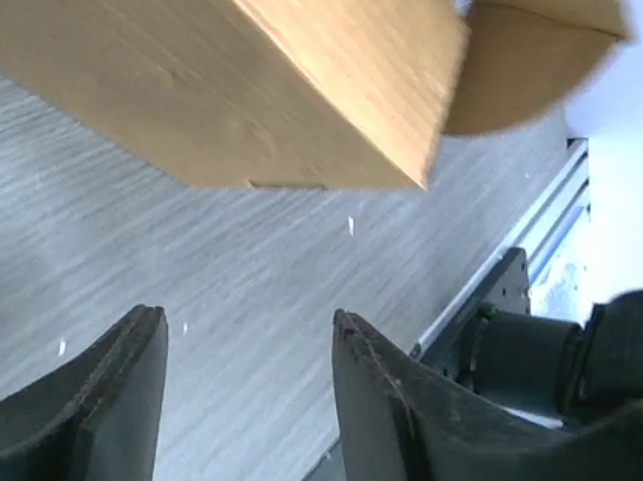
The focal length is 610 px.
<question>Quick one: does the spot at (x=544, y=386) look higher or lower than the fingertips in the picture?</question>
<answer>Lower.</answer>
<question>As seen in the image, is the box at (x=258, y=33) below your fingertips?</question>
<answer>No.</answer>
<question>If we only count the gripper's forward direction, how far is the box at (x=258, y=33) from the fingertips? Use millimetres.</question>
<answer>About 23 millimetres.</answer>
